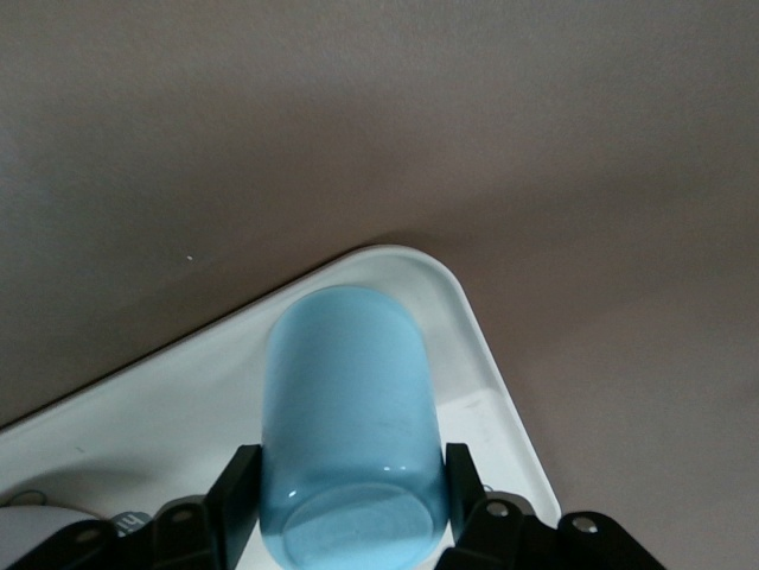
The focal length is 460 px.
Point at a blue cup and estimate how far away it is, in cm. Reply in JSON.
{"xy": [354, 483], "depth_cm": 12.7}
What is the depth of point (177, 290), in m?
0.182
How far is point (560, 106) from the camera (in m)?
0.172
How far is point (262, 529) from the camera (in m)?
0.134
